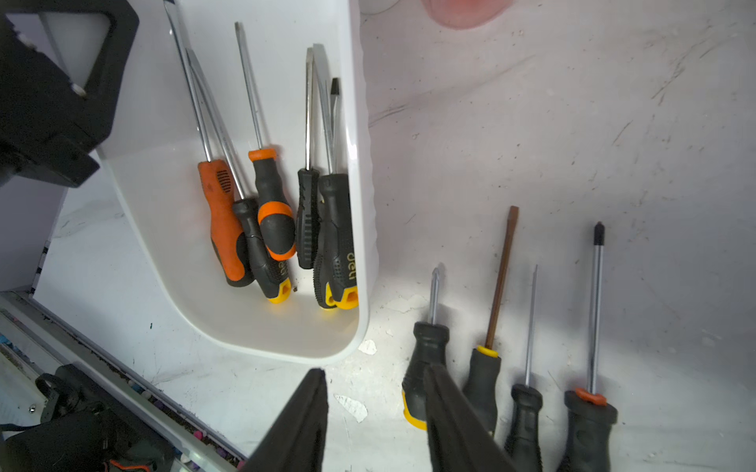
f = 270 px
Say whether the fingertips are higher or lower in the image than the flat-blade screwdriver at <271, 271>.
The fingertips are lower in the image.
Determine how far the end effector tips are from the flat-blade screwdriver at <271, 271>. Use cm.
My estimate: 14.7 centimetres.
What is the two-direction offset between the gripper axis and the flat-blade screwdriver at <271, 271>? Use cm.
Move the gripper 8.4 centimetres to the left and 3.4 centimetres down.
